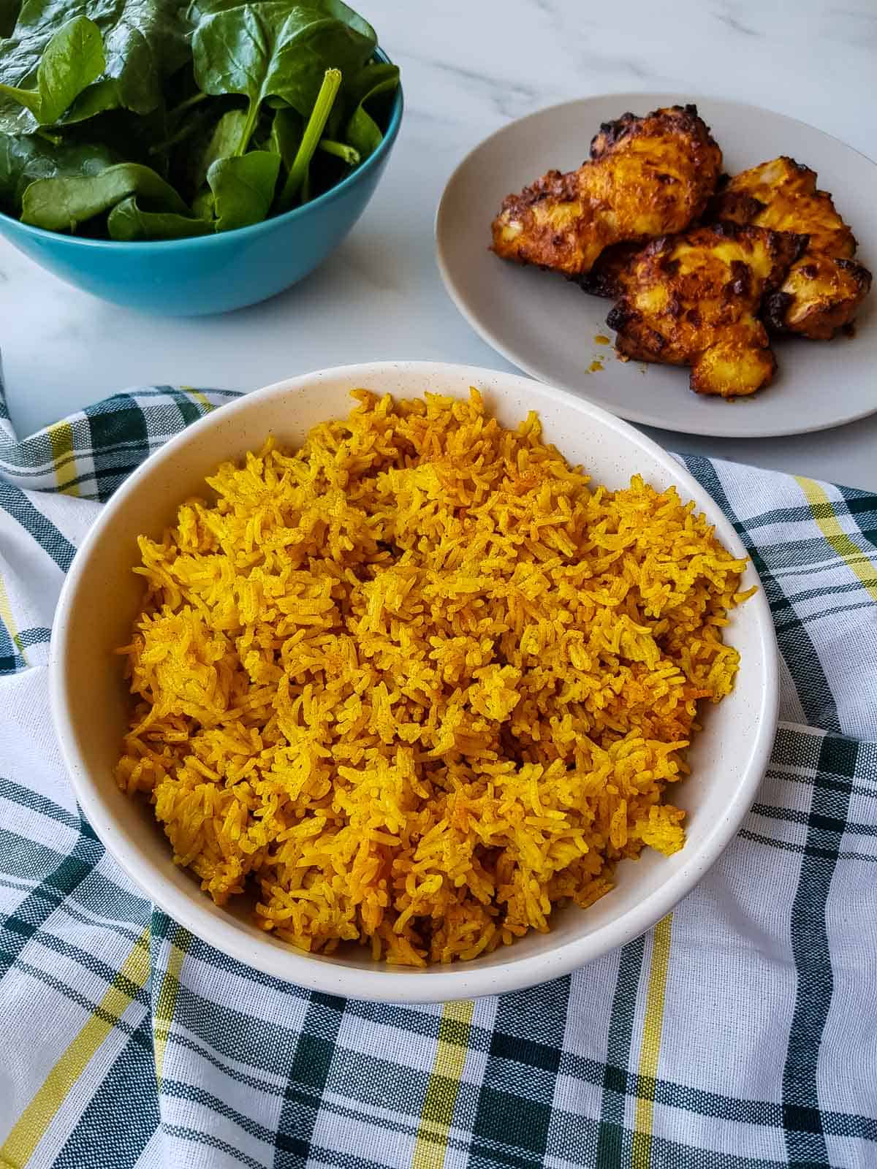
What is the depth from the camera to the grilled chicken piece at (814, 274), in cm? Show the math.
Edges: (754, 167), (839, 334)
Real span across the view ≈ 8.7 cm
Span in the image = sqrt((839 - 754)^2 + (334 - 167)^2) = 187 px
Focal length ≈ 1020 px
Distance = focal length * real span / span in the image = 1020 * 8.7 / 187 = 47.5 cm
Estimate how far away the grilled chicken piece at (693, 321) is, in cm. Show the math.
Edges: (607, 276), (784, 276)
Real span across the view ≈ 7.8 cm
Span in the image = 784 - 607 = 177 px
Distance = focal length * real span / span in the image = 1020 * 7.8 / 177 = 44.9 cm
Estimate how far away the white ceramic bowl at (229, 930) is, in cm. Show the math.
Edges: (49, 684), (777, 684)
Real span across the view ≈ 21.3 cm
Span in the image = 777 - 49 = 728 px
Distance = focal length * real span / span in the image = 1020 * 21.3 / 728 = 29.8 cm
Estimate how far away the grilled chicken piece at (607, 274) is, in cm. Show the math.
Edges: (640, 242), (590, 295)
Real span across the view ≈ 3.5 cm
Span in the image = sqrt((640 - 590)^2 + (295 - 242)^2) = 73 px
Distance = focal length * real span / span in the image = 1020 * 3.5 / 73 = 48.9 cm
